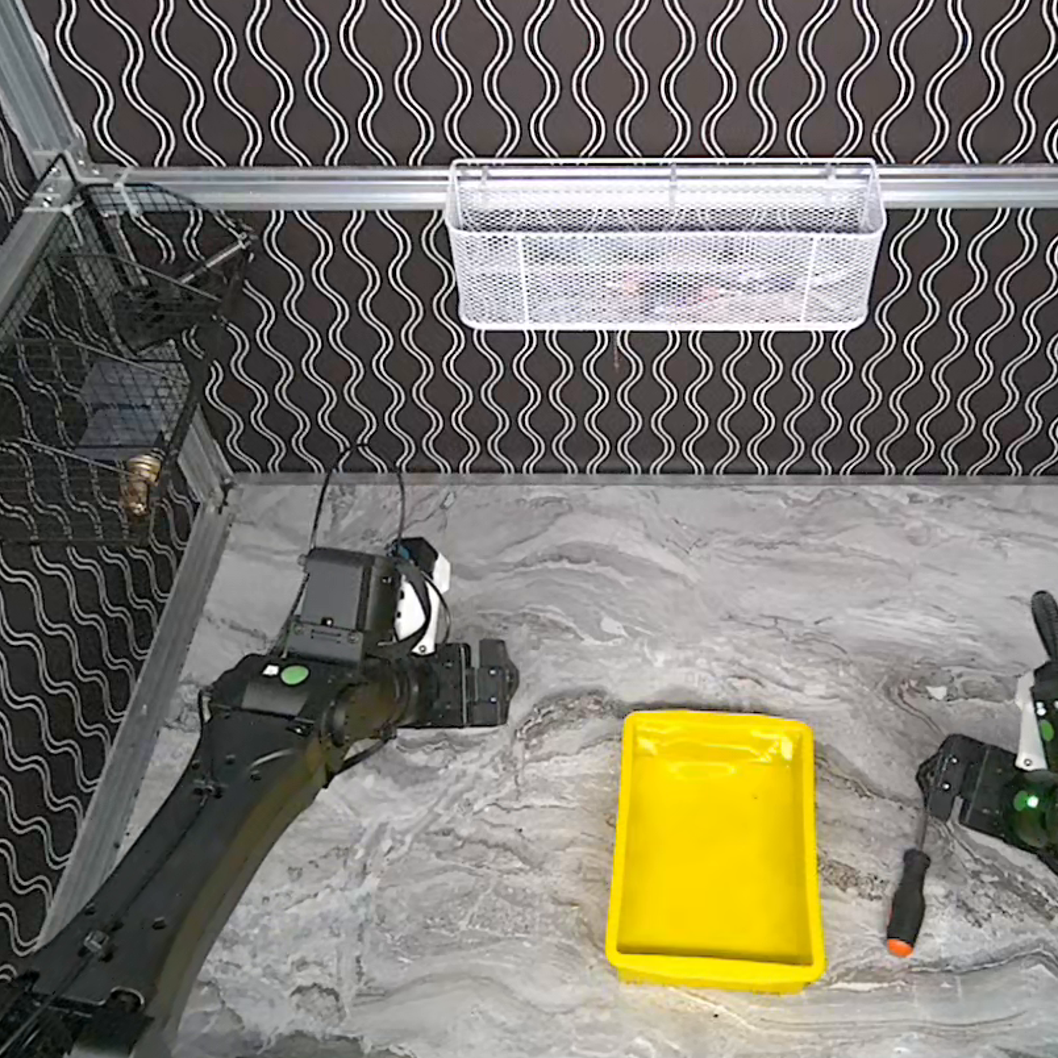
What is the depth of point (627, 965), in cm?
80.2
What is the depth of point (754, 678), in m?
1.05
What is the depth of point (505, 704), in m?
0.76
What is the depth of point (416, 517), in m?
1.19
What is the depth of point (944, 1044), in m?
0.82
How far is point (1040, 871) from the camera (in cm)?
91.7
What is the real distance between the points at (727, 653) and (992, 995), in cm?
41.3
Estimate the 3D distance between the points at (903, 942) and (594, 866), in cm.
28.3
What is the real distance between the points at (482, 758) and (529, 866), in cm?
12.5
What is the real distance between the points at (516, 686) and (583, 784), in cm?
20.2
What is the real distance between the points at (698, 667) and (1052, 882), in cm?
39.7
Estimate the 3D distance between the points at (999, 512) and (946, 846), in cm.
45.8
